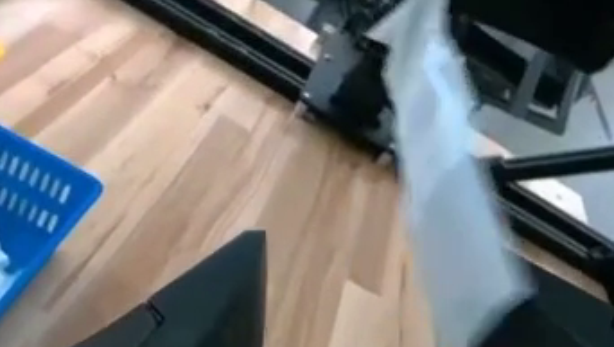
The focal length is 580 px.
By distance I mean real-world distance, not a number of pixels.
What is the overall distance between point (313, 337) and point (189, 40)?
0.35 m

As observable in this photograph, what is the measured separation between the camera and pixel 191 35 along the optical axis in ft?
2.06

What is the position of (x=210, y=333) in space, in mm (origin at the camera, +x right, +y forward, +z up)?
(-11, 69, -19)

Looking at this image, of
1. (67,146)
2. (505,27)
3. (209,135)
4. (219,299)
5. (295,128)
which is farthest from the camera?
(295,128)

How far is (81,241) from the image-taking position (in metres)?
0.39

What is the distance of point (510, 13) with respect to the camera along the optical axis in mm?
139

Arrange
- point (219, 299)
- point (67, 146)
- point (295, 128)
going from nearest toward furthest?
1. point (219, 299)
2. point (67, 146)
3. point (295, 128)

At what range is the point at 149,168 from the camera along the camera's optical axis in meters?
0.47

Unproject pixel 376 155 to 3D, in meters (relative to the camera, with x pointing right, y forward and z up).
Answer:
(0.076, 0.636, 0.020)

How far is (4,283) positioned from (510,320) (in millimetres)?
323

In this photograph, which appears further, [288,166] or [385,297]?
[288,166]

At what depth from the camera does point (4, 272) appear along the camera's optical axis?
342 millimetres

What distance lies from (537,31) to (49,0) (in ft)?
1.73

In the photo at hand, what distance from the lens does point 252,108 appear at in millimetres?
591

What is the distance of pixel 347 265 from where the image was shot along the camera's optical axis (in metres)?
0.49

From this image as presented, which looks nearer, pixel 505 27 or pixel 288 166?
pixel 505 27

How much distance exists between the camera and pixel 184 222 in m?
0.45

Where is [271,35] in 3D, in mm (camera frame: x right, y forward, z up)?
(-41, 684, 163)

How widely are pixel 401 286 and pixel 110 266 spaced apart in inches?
9.74

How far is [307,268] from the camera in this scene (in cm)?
47.1

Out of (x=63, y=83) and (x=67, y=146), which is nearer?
(x=67, y=146)

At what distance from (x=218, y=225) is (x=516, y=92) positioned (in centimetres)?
177.1

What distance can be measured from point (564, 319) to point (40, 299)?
1.124 feet
